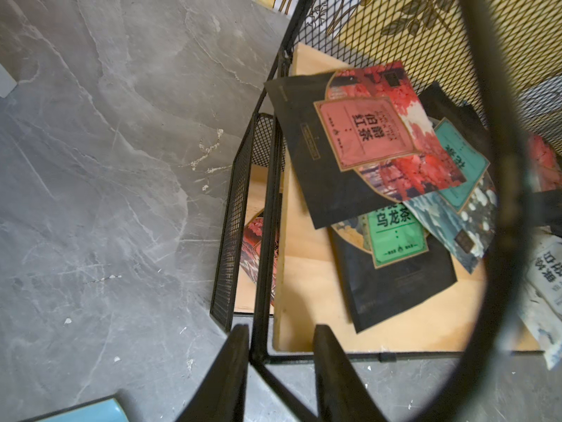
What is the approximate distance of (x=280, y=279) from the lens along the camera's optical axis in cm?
9.8

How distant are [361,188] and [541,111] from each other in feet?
2.579

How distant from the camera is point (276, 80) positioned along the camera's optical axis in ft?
0.391

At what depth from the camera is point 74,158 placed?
0.727 ft

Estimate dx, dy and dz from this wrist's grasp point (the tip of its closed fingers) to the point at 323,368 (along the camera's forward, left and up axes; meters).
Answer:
(-0.019, -0.016, 0.001)

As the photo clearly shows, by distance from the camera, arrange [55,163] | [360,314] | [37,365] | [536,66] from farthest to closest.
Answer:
[536,66]
[55,163]
[37,365]
[360,314]

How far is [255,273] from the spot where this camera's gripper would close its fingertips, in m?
0.149

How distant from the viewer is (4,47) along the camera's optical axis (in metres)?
0.218

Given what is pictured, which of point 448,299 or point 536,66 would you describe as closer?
point 448,299

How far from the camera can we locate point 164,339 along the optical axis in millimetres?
218

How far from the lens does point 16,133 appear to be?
0.684 feet

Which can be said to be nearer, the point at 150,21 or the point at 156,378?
the point at 156,378

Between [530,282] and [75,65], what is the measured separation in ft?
1.379

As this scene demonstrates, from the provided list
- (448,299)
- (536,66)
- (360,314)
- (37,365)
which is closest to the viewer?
(360,314)

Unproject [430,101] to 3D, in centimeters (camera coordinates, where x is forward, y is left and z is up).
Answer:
(15.5, -9.7, 6.7)

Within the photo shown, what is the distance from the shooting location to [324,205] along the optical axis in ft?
0.343

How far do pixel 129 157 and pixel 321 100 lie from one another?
21.4 centimetres

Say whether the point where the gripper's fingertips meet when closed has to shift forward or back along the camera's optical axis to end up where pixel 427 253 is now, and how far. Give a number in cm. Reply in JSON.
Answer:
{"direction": "forward", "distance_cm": 2.7}

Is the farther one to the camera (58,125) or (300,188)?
(58,125)

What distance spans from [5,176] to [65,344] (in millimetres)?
146

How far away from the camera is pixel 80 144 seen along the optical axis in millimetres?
226

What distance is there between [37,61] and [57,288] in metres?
0.210

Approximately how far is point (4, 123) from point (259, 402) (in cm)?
34.1

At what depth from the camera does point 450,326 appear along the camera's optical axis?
123 millimetres

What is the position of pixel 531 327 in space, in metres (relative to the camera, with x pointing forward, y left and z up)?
(0.138, -0.142, -0.062)

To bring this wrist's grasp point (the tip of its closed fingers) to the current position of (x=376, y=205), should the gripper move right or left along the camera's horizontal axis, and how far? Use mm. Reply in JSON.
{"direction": "right", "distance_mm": 46}

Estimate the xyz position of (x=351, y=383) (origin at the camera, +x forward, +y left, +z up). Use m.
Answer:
(0.067, -0.019, -0.045)
